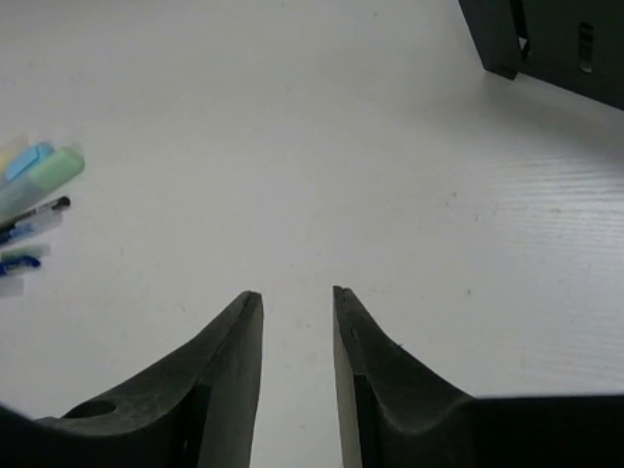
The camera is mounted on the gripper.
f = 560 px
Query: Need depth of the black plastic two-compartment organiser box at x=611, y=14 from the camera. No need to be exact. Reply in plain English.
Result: The depth is 0.21 m.
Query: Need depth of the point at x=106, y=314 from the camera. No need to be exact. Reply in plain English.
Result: The depth is 0.44 m.
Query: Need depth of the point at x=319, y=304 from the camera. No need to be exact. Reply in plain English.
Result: The depth is 0.36 m.
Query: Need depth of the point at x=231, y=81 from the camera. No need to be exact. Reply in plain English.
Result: The depth is 0.42 m.
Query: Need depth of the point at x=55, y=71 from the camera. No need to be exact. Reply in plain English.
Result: The depth is 0.51 m.
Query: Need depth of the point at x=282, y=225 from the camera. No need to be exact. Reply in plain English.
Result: The depth is 0.38 m.
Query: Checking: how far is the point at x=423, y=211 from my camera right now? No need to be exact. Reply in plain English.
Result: 0.34 m.
